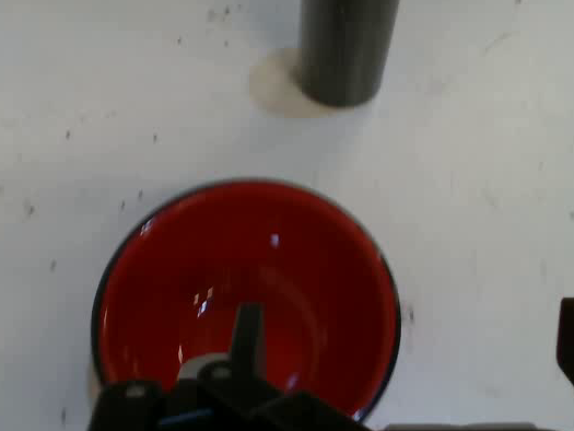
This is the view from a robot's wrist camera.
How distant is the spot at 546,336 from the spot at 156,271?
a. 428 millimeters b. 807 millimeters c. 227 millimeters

c.

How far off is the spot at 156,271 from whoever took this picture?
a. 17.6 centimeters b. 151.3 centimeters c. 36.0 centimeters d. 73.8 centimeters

c.

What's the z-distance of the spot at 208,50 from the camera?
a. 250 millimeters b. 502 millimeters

b.

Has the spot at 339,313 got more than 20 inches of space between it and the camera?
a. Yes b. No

b.

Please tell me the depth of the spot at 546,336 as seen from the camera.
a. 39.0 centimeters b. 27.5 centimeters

a.

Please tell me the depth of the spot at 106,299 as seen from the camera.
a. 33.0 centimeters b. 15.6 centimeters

a.

